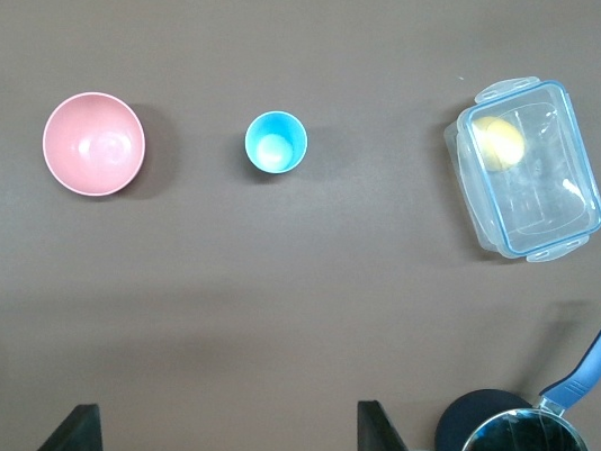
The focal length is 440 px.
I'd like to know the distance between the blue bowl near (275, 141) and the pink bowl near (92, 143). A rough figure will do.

My estimate is 25 cm.

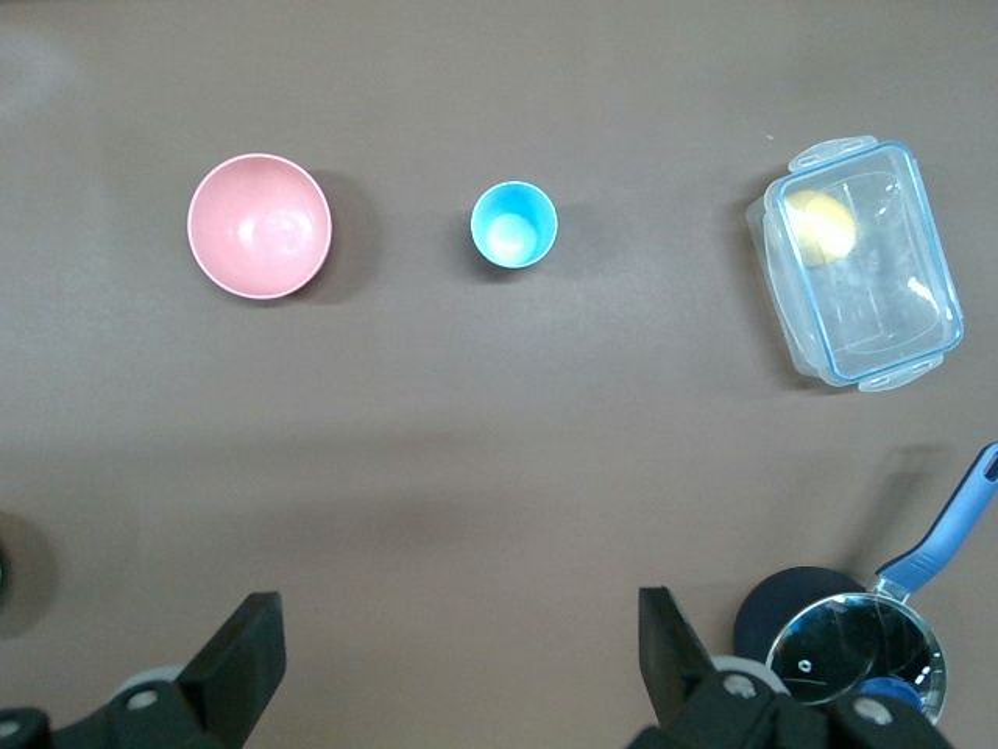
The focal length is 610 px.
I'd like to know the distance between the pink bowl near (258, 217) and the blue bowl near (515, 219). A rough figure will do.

My estimate is 26 cm.

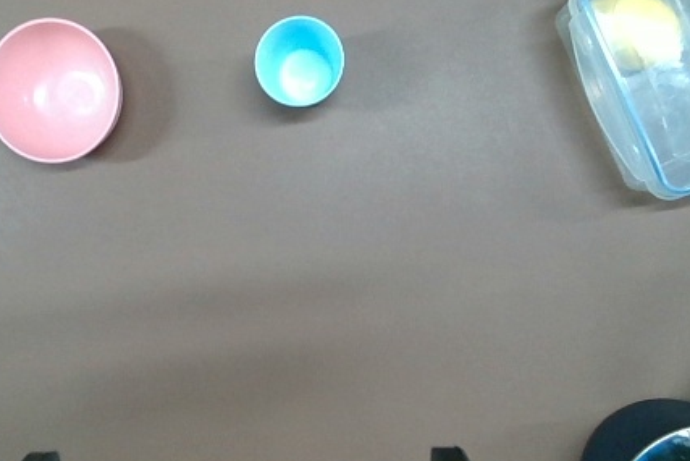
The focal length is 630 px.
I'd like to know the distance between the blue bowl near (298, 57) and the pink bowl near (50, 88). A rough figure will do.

My estimate is 25 cm.

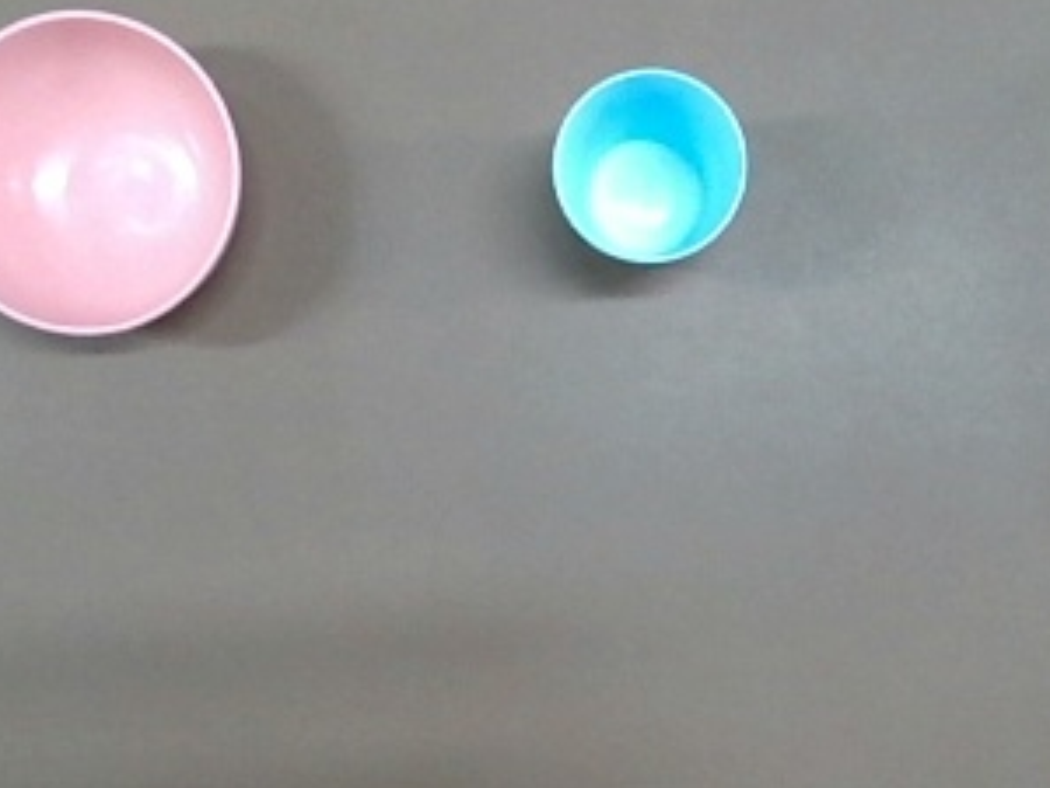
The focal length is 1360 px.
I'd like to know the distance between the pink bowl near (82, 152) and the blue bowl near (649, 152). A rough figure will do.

My estimate is 25 cm.

